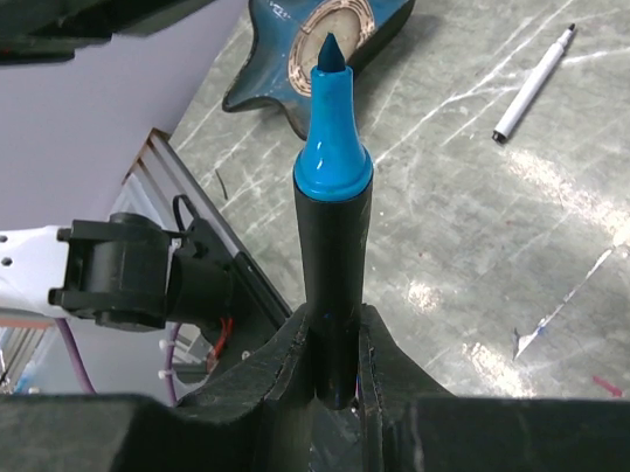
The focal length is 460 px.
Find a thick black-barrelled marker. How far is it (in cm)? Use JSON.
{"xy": [333, 173], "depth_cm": 8.8}
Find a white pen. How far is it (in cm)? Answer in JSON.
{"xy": [551, 57], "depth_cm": 30.2}
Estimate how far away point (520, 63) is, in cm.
32.1
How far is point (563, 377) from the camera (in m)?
0.265
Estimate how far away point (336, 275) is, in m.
0.104
